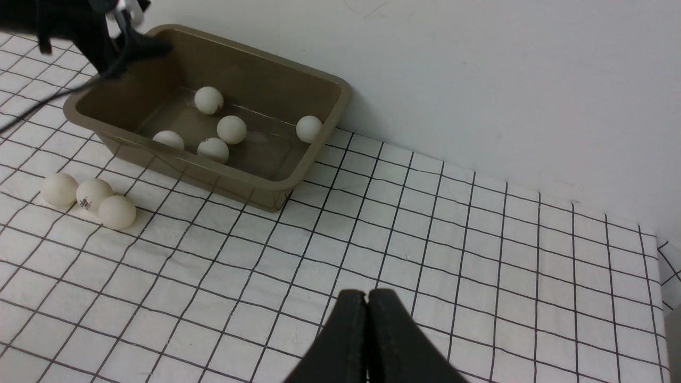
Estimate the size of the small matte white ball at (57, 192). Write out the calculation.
Real span ≈ 3.9 cm
Opposite edges: (56, 205), (61, 172)
Apparent span = √((61 − 56)² + (205 − 172)²) = 33 px
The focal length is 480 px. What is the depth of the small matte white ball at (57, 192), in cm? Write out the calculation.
Depth = focal length × real span ÷ apparent span = 480 × 3.9 ÷ 33 = 56.7 cm
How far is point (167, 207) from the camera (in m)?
0.609
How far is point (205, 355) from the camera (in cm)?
49.9
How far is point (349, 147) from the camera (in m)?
0.716
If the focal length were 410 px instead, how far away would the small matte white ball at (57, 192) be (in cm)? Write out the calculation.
Depth = focal length × real span ÷ apparent span = 410 × 3.9 ÷ 33 = 48.5 cm
